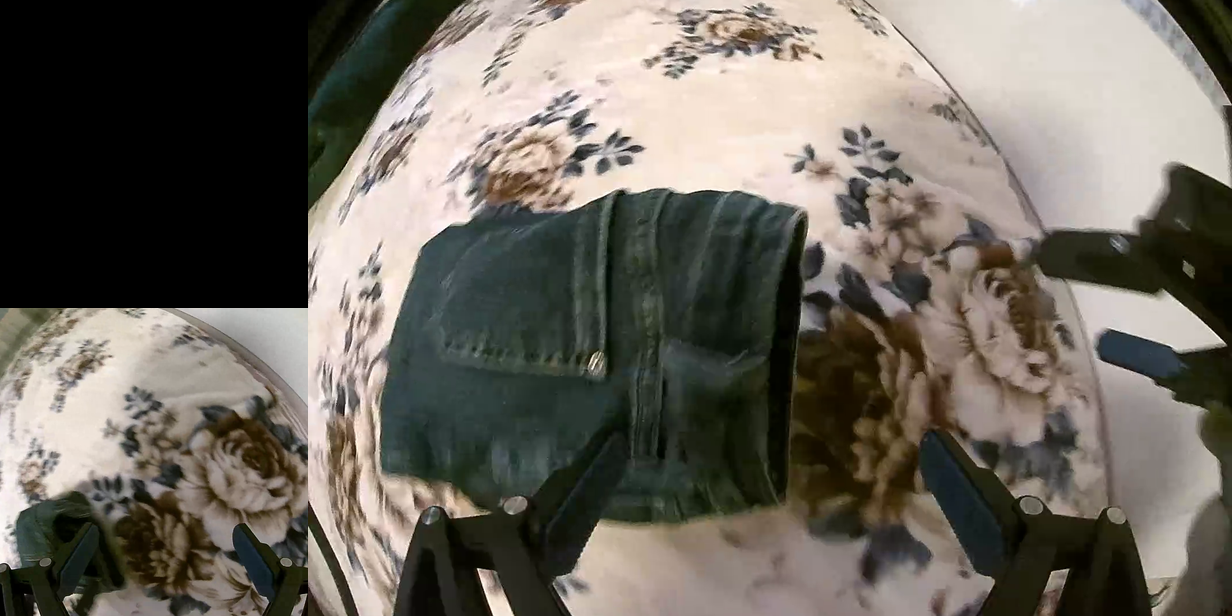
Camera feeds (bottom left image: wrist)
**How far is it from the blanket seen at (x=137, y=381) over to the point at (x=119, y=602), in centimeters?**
Just about 41 cm.

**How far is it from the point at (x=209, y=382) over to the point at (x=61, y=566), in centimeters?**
Just about 31 cm.

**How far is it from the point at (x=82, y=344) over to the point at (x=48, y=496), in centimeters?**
Just about 45 cm.

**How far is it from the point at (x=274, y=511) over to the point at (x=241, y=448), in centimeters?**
Just about 10 cm.

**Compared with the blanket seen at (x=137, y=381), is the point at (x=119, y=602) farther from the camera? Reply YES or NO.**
NO

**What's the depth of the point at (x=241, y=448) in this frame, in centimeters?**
Close to 23 cm.

